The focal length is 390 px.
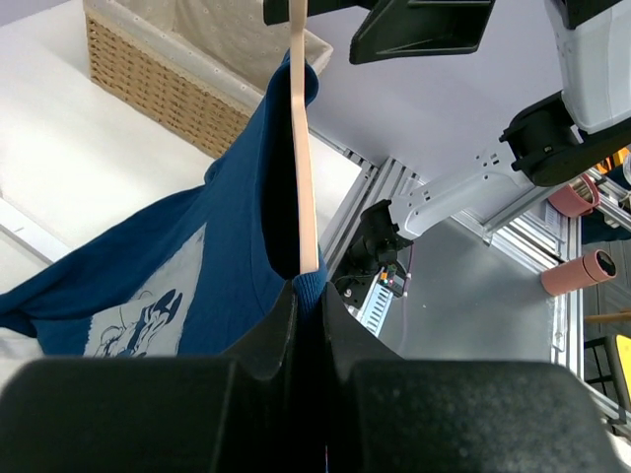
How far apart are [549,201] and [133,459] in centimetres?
124.4

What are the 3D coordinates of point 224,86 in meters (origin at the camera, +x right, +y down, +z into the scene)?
(-0.144, -0.239, 0.592)

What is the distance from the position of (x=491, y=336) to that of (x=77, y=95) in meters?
0.91

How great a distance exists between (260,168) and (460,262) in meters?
0.71

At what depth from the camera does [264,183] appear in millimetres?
218

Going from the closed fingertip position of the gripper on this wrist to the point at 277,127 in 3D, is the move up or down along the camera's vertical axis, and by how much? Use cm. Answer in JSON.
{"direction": "up", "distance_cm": 8.5}

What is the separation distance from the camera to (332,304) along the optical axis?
11.5cm

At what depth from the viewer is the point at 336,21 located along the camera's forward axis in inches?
29.02

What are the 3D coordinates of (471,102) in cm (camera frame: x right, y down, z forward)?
(30.5, -27.1, 75.2)

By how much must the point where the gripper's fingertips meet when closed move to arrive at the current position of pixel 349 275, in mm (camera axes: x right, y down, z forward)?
(60, 44, 544)

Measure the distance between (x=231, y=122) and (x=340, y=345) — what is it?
0.62 metres

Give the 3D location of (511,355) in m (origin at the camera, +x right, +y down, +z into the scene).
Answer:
(0.388, 0.230, 0.762)

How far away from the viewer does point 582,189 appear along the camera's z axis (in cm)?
108.6

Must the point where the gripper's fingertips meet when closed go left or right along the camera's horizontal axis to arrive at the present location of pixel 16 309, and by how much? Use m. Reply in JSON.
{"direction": "left", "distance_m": 0.346}

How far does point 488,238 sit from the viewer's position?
2.980 feet

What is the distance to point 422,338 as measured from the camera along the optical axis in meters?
0.70

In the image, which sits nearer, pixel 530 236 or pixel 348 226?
pixel 348 226

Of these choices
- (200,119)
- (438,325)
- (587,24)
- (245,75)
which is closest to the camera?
(587,24)

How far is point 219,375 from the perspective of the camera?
0.03 meters

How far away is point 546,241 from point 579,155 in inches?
24.38

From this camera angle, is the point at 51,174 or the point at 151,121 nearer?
the point at 51,174

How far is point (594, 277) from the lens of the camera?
80.8 cm

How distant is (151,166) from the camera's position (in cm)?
66.9

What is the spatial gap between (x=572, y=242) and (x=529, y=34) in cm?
62.1

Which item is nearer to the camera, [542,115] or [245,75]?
[542,115]

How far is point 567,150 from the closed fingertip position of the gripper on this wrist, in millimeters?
436

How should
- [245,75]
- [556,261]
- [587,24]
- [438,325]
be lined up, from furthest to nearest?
[556,261] → [245,75] → [438,325] → [587,24]
